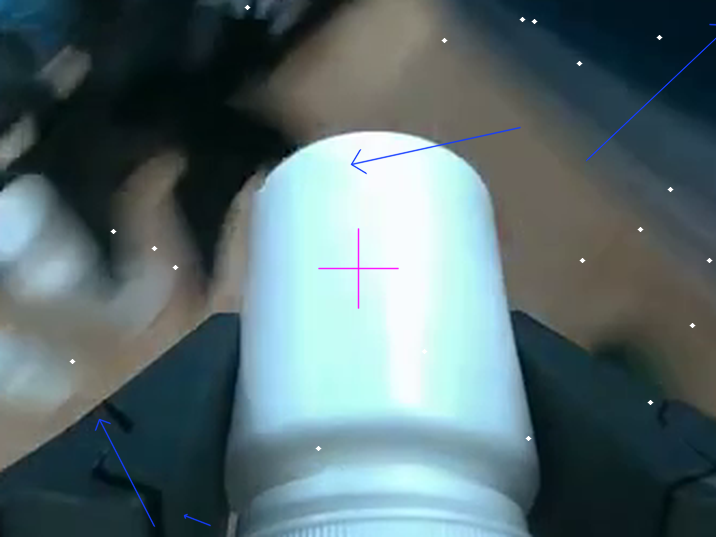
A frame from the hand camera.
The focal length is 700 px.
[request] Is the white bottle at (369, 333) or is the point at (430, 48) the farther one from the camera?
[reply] the point at (430, 48)
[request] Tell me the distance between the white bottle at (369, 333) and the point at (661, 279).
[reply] 35.1 cm
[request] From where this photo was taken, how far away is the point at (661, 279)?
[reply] 39.5 cm
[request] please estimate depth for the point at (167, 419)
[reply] 7.1 cm
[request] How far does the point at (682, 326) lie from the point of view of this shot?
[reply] 38.3 cm
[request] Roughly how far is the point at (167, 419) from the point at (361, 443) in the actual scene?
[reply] 2.1 cm
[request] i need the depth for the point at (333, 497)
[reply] 7.5 cm
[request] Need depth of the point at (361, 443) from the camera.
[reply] 7.8 cm
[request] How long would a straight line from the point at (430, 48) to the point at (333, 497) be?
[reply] 47.4 cm
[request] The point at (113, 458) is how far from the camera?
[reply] 6.2 cm
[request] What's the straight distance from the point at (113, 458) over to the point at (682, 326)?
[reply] 37.4 cm
